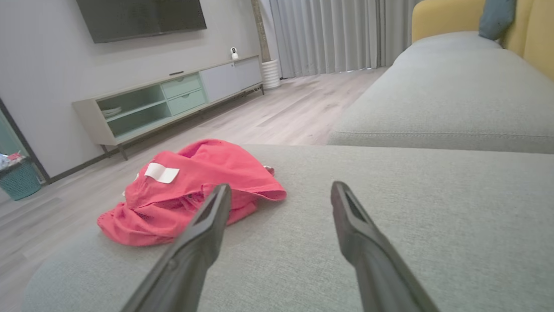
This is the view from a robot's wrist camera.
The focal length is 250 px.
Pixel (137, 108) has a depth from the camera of 202.4 centimetres.
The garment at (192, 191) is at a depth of 31.6 centimetres.
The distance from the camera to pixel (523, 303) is 15.1 centimetres.
